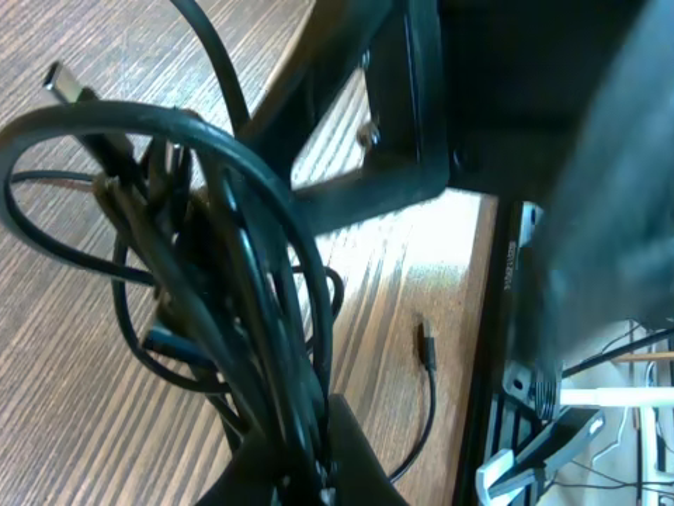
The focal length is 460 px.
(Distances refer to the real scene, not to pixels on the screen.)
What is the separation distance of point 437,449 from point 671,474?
2498 millimetres

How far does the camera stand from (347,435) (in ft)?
0.24

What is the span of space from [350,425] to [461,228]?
1.029 ft

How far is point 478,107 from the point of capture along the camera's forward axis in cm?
11.6

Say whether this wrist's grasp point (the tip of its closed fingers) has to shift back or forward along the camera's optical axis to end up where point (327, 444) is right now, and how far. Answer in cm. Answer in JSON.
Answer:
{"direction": "back", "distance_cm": 2.5}

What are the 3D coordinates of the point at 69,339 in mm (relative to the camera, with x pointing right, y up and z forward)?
(-115, -37, 188)

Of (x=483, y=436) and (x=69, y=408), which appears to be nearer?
(x=69, y=408)

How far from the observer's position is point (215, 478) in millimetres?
210

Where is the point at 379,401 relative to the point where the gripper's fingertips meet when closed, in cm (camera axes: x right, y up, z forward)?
(3.2, -5.7, 18.5)

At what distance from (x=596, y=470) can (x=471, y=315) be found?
1896 mm

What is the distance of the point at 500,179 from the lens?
12.2 cm

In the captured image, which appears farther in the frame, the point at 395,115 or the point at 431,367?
the point at 431,367

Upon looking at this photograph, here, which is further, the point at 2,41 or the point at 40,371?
the point at 2,41

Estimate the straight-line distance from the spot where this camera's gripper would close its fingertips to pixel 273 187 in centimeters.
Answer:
5.0

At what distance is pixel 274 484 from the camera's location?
0.192 feet

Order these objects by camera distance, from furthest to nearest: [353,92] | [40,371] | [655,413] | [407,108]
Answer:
[655,413] > [353,92] > [40,371] > [407,108]

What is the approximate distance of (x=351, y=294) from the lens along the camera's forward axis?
11.28 inches

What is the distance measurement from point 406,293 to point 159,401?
0.18m

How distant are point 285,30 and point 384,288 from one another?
0.19 metres

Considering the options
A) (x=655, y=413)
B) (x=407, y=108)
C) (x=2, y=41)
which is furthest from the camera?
(x=655, y=413)

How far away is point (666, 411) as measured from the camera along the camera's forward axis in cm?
229.3

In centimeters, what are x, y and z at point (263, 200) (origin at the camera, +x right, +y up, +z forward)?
(-1.2, 0.9, 7.4)

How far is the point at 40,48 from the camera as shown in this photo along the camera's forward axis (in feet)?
0.68

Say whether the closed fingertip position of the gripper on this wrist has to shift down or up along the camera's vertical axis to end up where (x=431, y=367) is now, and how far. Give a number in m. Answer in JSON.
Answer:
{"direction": "down", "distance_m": 0.043}

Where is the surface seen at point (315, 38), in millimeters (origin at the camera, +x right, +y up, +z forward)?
(-4, 39, 84)

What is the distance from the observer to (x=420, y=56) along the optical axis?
103 mm

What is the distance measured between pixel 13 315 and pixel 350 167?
0.696 feet
